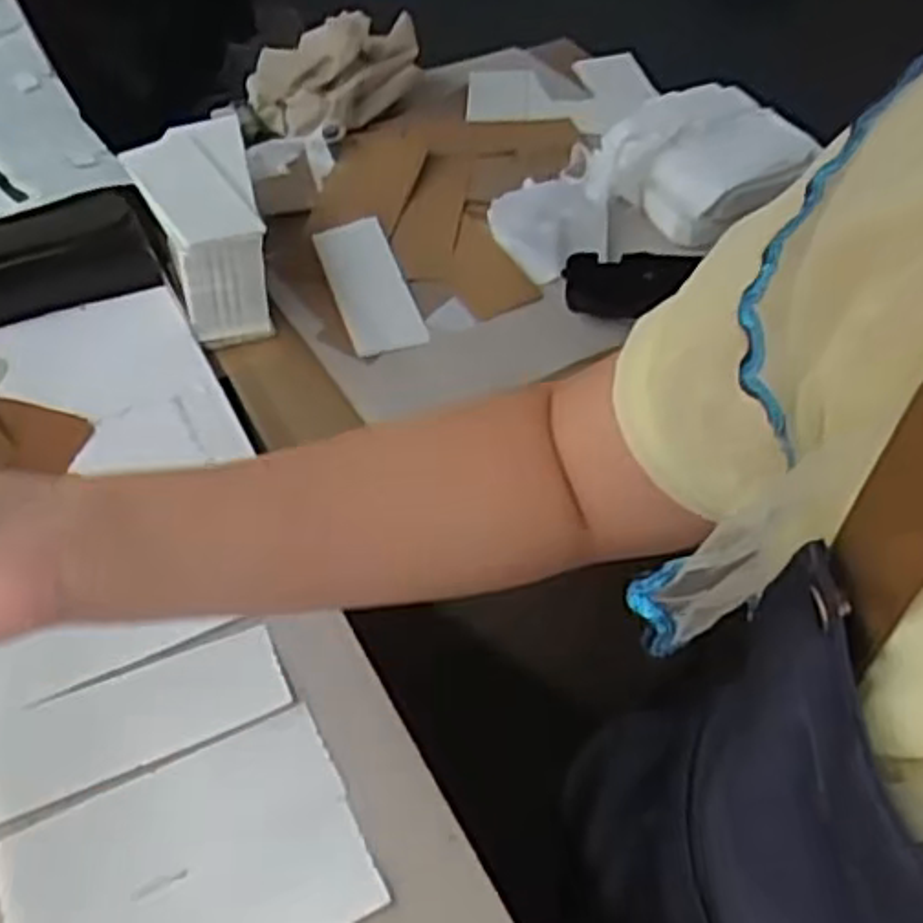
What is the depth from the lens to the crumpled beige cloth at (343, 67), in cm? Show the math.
Edge pixels: (252, 113), (416, 35)
Physical size across the view ≈ 15.9 cm
Size in the image = √((416 - 252)² + (113 - 35)²) = 182 px
Focal length ≈ 1040 px
Depth = focal length · physical size / size in the image = 1040 · 15.9 / 182 = 90.9 cm
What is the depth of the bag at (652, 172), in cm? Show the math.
Edge pixels: (524, 273), (775, 111)
Physical size across the view ≈ 22.5 cm
Size in the image = √((775 - 524)² + (273 - 111)²) = 299 px
Depth = focal length · physical size / size in the image = 1040 · 22.5 / 299 = 78.3 cm
